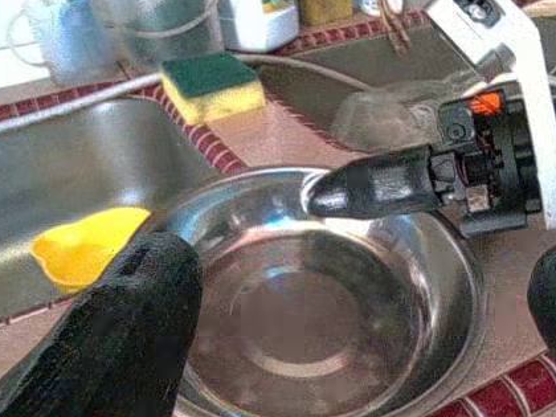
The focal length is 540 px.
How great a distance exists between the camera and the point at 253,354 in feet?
0.75

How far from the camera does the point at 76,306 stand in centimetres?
7.6

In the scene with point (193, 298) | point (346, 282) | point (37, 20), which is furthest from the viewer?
point (37, 20)

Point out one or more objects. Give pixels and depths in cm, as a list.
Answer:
- bowl (314,311): 24.2 cm

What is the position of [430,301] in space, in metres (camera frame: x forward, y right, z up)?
(0.227, 0.067, -0.040)

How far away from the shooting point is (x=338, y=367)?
0.705ft

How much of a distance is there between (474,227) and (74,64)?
459mm

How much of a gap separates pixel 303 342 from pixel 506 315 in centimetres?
8.8

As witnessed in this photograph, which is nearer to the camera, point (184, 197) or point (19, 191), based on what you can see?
point (184, 197)

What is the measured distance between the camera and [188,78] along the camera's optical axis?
464 mm

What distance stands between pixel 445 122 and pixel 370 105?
40.7cm

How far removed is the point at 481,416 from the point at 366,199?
10.3cm

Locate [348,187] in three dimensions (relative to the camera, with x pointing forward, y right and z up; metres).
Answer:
(0.245, 0.033, 0.010)

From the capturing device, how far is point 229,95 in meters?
0.45

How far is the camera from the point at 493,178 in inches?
8.23

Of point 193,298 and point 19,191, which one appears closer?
point 193,298

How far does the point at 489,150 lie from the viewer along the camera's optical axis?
8.18 inches

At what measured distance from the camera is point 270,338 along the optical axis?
0.23 meters
